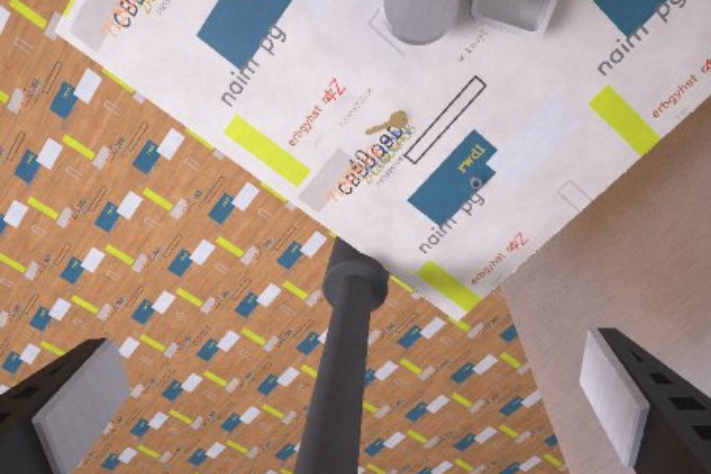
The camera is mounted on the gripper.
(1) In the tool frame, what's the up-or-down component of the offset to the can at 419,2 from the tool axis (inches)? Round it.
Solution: 4 inches up.
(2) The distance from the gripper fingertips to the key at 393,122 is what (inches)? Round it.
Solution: About 16 inches.
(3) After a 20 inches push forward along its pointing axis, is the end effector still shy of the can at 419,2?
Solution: No.
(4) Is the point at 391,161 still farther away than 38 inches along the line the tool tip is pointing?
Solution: No.
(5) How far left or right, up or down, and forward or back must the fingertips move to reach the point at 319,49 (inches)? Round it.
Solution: 3 inches to the left / 2 inches up / 16 inches forward.
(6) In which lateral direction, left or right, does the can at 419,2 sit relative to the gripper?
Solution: Right.
